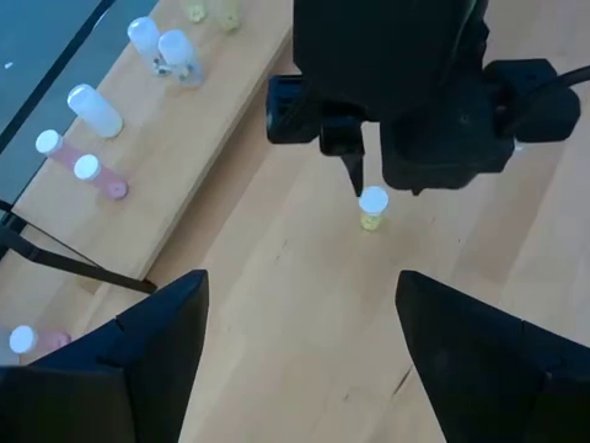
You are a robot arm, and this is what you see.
Would someone who claims the white-topped bottle at (91, 171) lies left of the image centre be mistaken? No.
When laying out callouts, which side of the white-topped bottle at (91, 171), right or left, is nearer the gripper? Right.
